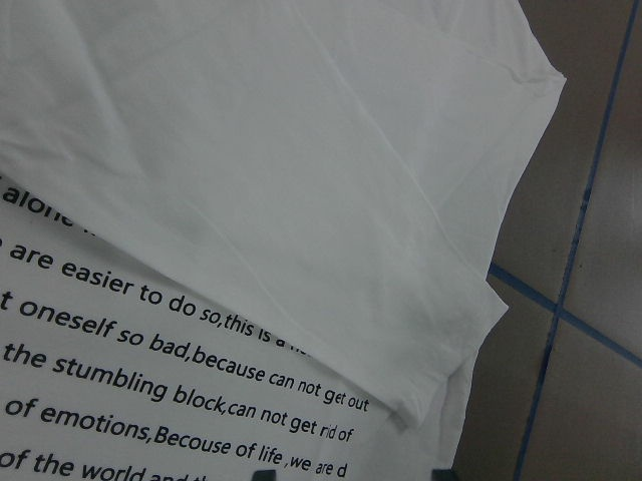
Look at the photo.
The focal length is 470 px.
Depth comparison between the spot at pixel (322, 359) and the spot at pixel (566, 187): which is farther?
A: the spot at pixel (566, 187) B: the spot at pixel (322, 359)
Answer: A: the spot at pixel (566, 187)
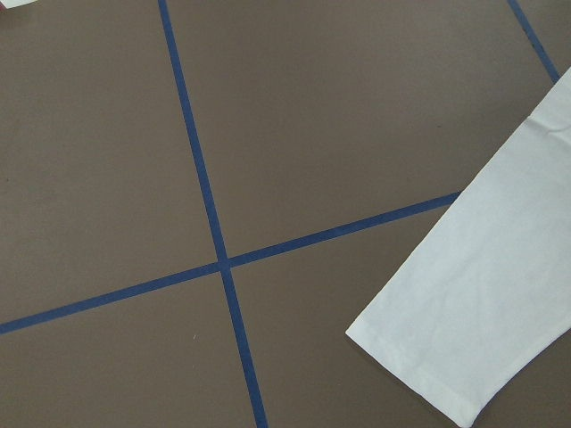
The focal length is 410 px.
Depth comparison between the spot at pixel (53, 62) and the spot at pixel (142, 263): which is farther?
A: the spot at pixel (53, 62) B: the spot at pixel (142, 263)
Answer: A: the spot at pixel (53, 62)
